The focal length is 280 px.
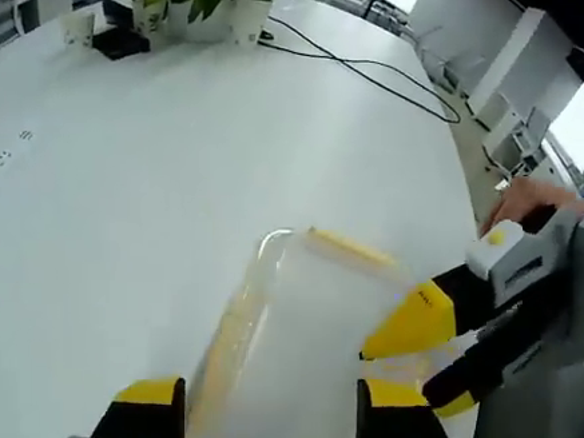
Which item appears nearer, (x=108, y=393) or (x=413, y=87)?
(x=108, y=393)

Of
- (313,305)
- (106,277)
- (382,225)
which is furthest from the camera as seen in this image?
(382,225)

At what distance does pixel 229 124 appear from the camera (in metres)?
0.310

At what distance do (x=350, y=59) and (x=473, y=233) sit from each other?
49.8cm

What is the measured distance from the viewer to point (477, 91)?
3.331 m

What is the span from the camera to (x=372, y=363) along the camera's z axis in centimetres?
19.7

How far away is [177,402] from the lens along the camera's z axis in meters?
0.075

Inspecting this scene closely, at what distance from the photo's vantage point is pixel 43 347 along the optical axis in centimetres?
12.3

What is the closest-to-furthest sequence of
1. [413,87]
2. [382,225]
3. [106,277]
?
[106,277] < [382,225] < [413,87]

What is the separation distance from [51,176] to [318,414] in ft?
1.038

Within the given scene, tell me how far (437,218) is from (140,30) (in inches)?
24.24

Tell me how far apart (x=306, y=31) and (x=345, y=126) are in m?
0.496

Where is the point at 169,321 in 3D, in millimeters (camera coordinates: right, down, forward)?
(-84, 69, 171)

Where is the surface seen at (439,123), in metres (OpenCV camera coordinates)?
(0.333, -0.223, 0.553)

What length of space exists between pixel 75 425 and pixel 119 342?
72mm

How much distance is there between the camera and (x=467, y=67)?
226.7 centimetres

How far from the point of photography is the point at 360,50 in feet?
2.330

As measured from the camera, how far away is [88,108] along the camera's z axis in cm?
26.7

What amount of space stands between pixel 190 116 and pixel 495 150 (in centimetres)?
347.9

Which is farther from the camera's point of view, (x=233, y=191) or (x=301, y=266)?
(x=233, y=191)

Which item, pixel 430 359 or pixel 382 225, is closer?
pixel 430 359

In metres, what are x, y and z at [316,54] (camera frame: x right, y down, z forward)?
(0.059, -0.370, 0.553)

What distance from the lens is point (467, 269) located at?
4.26 inches
